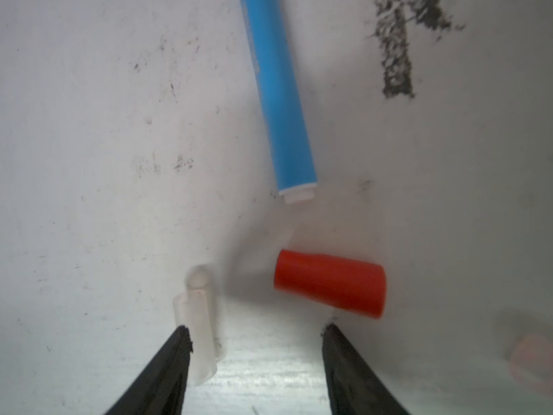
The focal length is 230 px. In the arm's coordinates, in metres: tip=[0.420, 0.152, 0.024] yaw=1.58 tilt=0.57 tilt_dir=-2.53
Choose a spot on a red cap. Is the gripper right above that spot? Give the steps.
Red cap: at (330, 284)
Where the gripper would land: (264, 321)
Offset right in the picture: about 0.029 m
Offset up in the picture: about 0.022 m
Picture right, in the arm's axes = (cos(yaw), sin(yaw)) = (cos(1.58), sin(1.58)) = (-0.009, 1.000)
Picture up, in the arm's axes = (-sin(yaw), cos(yaw)) = (-1.000, -0.009)
Move = offset right * picture right + offset up * picture up = 0.029 * (-0.009, 1.000) + 0.022 * (-1.000, -0.009) = (-0.022, 0.029) m
Goal = tip + move = (0.420, 0.152) + (-0.022, 0.029) = (0.398, 0.181) m
Length of the move = sqrt((-0.022)^2 + 0.029^2) = 0.036 m
Lined up (within 0.02 m)? 0.036 >= 0.02, so no
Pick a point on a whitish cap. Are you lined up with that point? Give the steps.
Whitish cap: at (200, 323)
Where the gripper would land: (264, 321)
Offset right in the picture: about -0.032 m
Offset up in the picture: about -0.005 m
Picture right, in the arm's axes = (cos(yaw), sin(yaw)) = (cos(1.58), sin(1.58)) = (-0.009, 1.000)
Picture up, in the arm's axes = (-sin(yaw), cos(yaw)) = (-1.000, -0.009)
Move = offset right * picture right + offset up * picture up = -0.032 * (-0.009, 1.000) + (-0.005) * (-1.000, -0.009) = (0.005, -0.032) m
Goal = tip + move = (0.420, 0.152) + (0.005, -0.032) = (0.425, 0.120) m
Length of the move = sqrt(0.005^2 + (-0.032)^2) = 0.032 m
Lined up (within 0.02 m)? 0.032 >= 0.02, so no
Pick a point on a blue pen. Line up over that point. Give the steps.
Blue pen: at (280, 107)
Where the gripper would land: (264, 321)
Offset right in the picture: about 0.012 m
Offset up in the picture: about 0.084 m
Picture right, in the arm's axes = (cos(yaw), sin(yaw)) = (cos(1.58), sin(1.58)) = (-0.009, 1.000)
Picture up, in the arm's axes = (-sin(yaw), cos(yaw)) = (-1.000, -0.009)
Move = offset right * picture right + offset up * picture up = 0.012 * (-0.009, 1.000) + 0.084 * (-1.000, -0.009) = (-0.084, 0.011) m
Goal = tip + move = (0.420, 0.152) + (-0.084, 0.011) = (0.336, 0.163) m
Length of the move = sqrt((-0.084)^2 + 0.011^2) = 0.085 m
Lined up already (within 0.02 m)? 0.085 >= 0.02, so no
